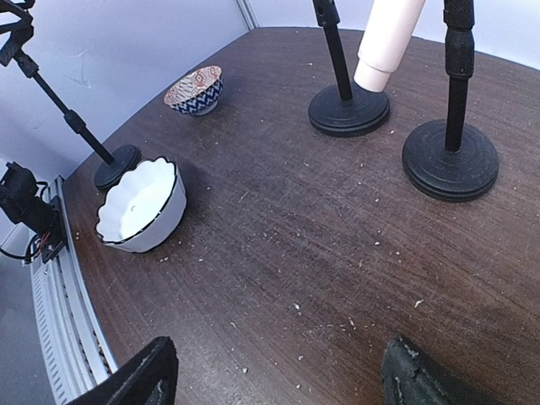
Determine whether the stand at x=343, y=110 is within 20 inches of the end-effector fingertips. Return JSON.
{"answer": true}
